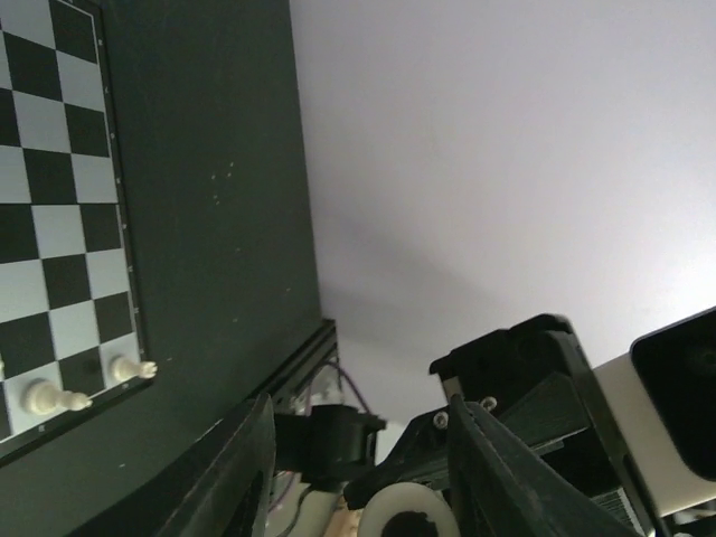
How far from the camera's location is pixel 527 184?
2.150 feet

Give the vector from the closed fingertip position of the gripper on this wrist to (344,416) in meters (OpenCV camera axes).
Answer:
(-0.017, 0.120, 0.367)

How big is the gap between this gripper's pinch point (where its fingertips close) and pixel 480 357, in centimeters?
9.8

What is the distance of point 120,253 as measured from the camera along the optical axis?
31.6 centimetres

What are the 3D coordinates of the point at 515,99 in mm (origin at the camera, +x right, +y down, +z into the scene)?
(226, -252, 636)

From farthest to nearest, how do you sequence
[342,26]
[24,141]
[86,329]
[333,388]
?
[333,388], [342,26], [86,329], [24,141]

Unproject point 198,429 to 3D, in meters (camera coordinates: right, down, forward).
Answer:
(-0.156, 0.152, 0.423)

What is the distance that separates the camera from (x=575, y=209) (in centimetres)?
64.3

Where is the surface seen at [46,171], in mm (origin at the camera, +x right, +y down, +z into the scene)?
(-189, -60, 262)

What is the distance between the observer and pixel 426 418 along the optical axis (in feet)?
0.545

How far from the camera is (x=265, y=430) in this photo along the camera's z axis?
0.290 ft

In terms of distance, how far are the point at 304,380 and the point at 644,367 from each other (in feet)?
1.840

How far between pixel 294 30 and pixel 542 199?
47.1cm

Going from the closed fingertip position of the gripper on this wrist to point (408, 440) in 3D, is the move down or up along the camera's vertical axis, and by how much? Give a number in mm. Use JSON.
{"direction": "down", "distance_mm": 26}

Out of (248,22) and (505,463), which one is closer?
(505,463)

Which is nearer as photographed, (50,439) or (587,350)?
(50,439)

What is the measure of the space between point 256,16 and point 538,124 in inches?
16.27

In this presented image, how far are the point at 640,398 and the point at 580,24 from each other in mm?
629

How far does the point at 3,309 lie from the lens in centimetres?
23.7

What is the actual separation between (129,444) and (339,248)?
18.76 inches

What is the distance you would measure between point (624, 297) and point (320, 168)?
1.686 feet

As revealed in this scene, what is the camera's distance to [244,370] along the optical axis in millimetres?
506

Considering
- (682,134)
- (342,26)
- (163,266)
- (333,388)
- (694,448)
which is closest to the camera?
(694,448)

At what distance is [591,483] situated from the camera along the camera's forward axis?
13.6 centimetres

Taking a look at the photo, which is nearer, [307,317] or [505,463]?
[505,463]

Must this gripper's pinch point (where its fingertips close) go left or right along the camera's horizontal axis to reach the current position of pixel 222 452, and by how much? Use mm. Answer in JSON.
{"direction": "left", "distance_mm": 22}

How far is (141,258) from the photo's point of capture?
35.4 cm
